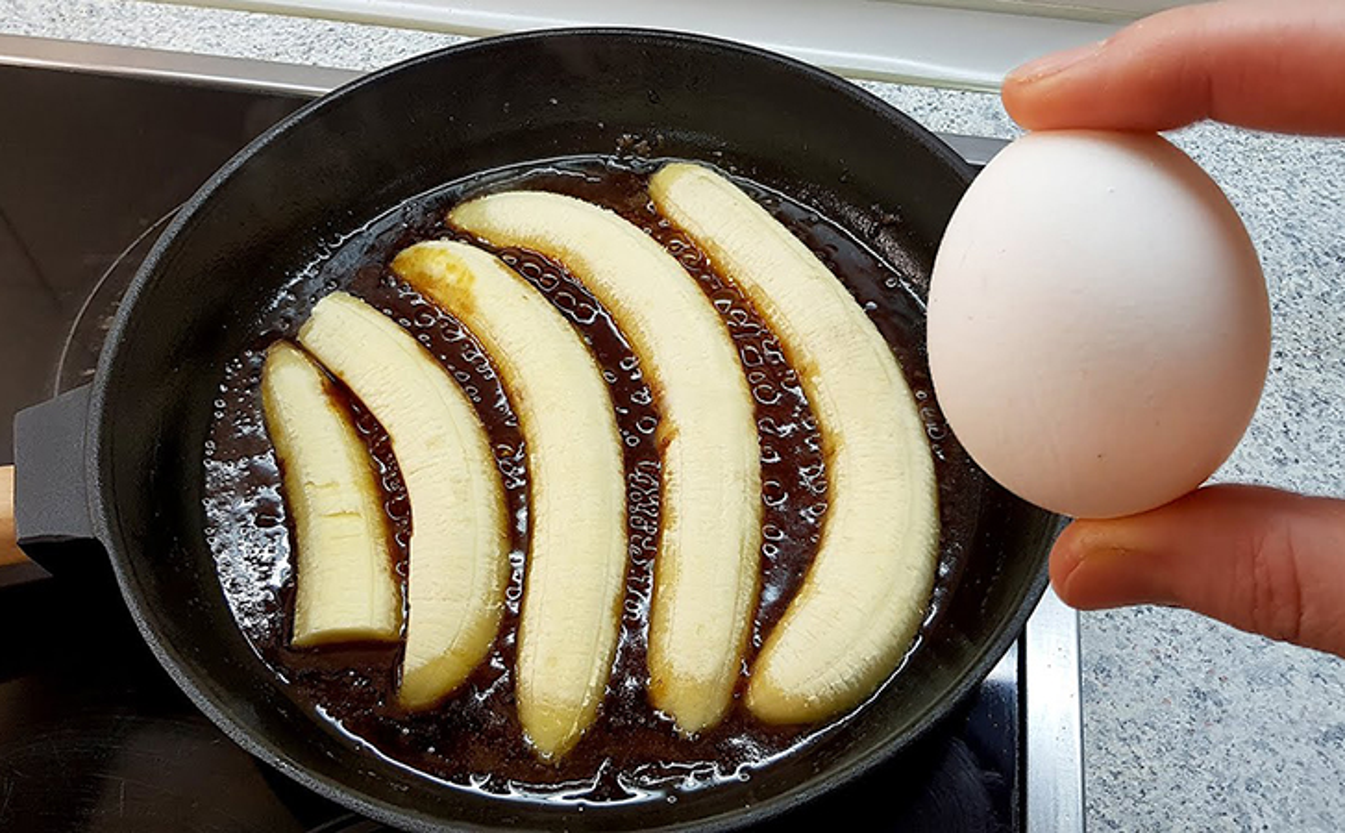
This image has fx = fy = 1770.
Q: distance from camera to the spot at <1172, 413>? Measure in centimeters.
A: 38.1
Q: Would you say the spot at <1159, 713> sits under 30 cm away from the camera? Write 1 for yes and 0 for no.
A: 0
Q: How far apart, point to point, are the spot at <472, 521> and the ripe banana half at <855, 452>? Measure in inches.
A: 4.3
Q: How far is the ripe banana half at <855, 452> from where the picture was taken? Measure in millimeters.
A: 499
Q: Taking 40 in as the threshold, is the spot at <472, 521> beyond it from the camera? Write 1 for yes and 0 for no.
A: 0
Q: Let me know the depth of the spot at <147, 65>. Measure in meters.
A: 0.604
